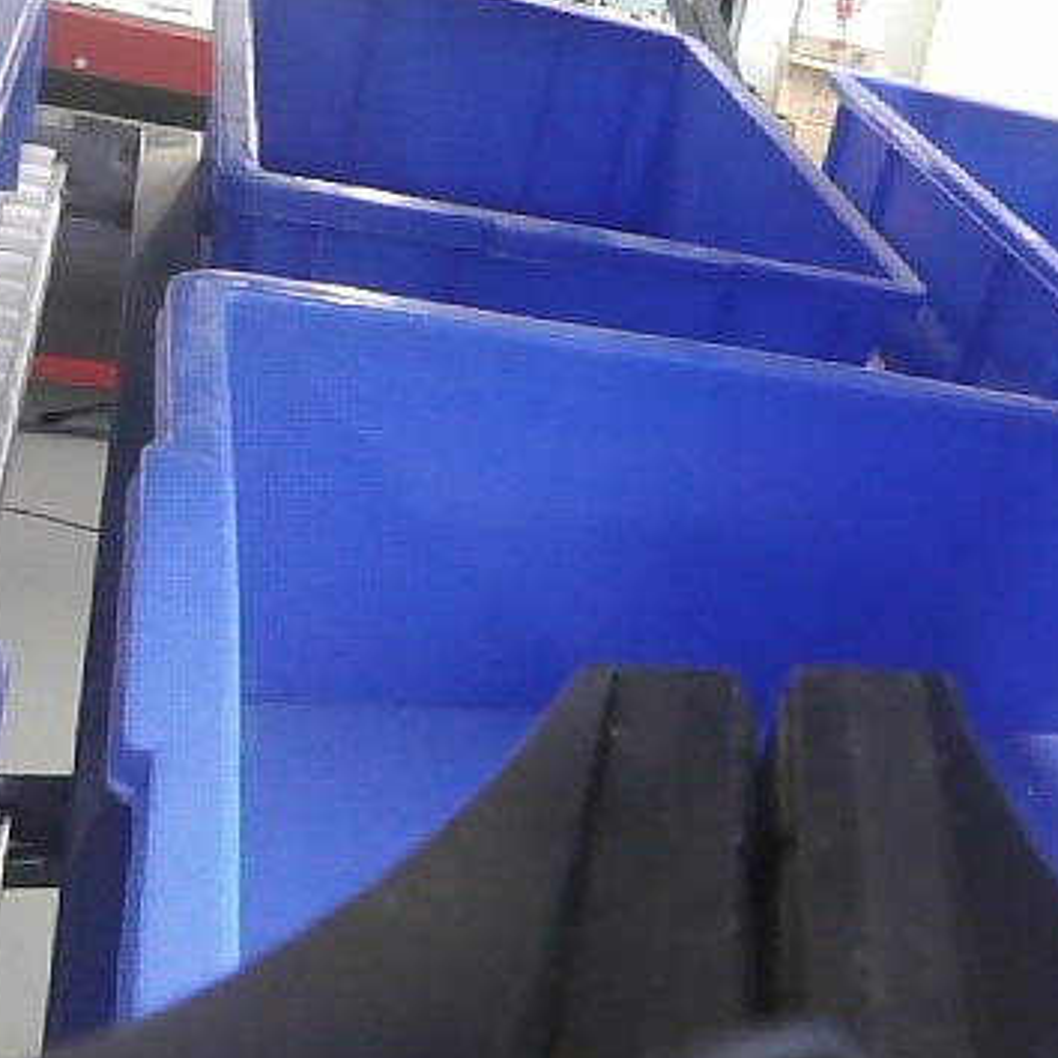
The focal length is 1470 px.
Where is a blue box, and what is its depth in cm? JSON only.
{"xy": [428, 138], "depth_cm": 107.1}
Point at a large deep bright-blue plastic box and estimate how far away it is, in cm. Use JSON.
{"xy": [1014, 228], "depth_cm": 81.9}
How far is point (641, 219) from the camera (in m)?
1.097
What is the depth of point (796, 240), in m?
0.861
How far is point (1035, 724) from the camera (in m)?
0.687
